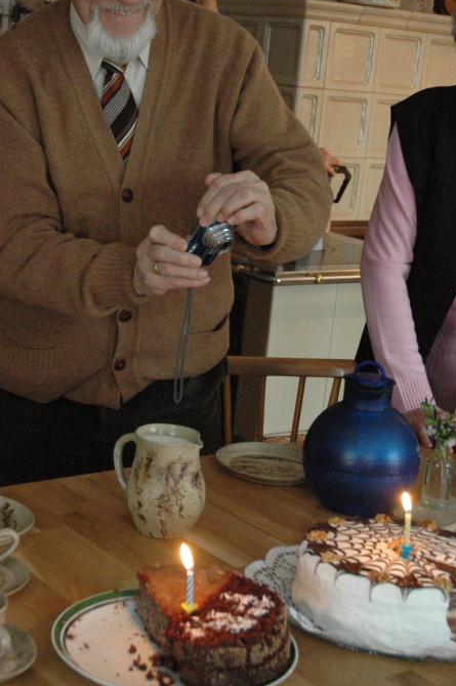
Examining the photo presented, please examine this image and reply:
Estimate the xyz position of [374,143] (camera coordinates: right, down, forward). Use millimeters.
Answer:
(737, -1005, 5679)

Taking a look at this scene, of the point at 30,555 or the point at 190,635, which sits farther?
the point at 30,555

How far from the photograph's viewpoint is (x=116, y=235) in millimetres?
1791

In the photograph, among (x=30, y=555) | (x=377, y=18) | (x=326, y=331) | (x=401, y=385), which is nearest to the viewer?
(x=30, y=555)

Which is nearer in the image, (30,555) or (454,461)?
(30,555)

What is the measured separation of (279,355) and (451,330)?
1.55 metres

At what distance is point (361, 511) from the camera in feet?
4.96

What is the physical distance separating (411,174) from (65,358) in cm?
72

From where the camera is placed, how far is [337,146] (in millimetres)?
5516

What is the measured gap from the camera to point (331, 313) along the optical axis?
3607 mm

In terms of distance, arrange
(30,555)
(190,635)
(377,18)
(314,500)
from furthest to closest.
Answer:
(377,18) → (314,500) → (30,555) → (190,635)

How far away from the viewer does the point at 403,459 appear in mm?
1503

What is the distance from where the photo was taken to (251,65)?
187 cm

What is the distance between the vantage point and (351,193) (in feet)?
18.6

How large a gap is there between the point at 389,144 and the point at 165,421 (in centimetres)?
69

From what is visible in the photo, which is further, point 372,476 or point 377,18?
point 377,18

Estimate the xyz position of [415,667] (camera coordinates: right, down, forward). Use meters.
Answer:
(0.19, 0.32, 1.17)

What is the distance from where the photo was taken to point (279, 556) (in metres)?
1.37

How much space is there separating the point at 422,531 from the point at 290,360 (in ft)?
2.53

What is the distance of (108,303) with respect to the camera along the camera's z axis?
1.65 m

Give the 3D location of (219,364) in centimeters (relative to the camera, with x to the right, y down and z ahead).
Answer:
(-1, 4, 197)

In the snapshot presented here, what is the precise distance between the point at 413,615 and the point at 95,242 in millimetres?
757

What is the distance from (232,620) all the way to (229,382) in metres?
1.04
